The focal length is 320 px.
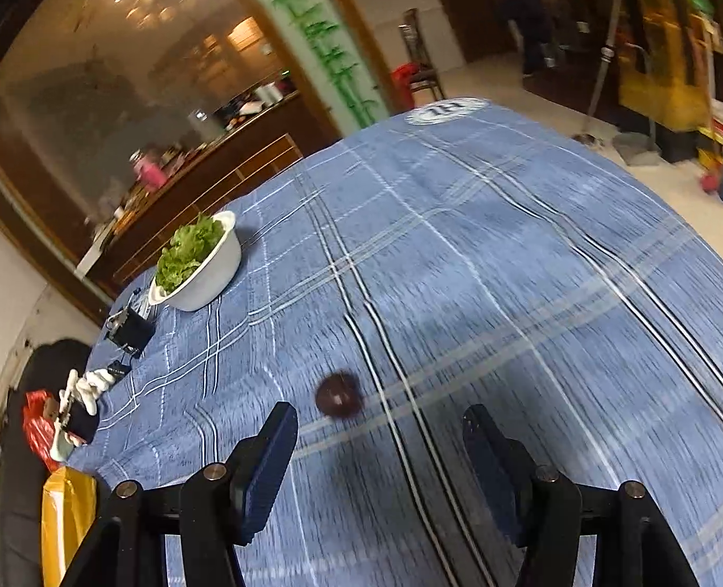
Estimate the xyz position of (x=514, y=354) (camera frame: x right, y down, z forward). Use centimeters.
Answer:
(8.3, 3.2, 15.8)

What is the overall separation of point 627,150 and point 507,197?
5.618 feet

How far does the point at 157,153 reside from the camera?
3.322 feet

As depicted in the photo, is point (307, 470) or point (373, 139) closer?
point (307, 470)

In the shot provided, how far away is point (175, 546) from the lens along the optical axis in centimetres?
16.2

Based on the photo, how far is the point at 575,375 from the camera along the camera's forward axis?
133 mm

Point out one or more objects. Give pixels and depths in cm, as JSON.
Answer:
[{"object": "maroon fruit", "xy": [337, 395], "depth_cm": 17.4}, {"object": "white bowl", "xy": [210, 277], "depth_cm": 33.0}]

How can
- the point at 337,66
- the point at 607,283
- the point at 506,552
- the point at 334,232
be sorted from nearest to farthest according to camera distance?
the point at 506,552, the point at 607,283, the point at 334,232, the point at 337,66

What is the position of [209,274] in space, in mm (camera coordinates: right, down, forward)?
(-167, -24, 326)

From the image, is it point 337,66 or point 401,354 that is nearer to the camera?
point 401,354

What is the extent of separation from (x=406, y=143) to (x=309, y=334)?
0.281m

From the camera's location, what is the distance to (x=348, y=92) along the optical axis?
1.015 m

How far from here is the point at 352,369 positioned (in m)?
0.204

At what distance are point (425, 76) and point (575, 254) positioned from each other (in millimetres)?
2310

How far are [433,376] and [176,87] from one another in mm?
1308

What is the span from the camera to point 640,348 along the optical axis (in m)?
0.119

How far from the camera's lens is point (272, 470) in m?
0.081

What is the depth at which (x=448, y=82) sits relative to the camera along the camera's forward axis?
2.957 metres
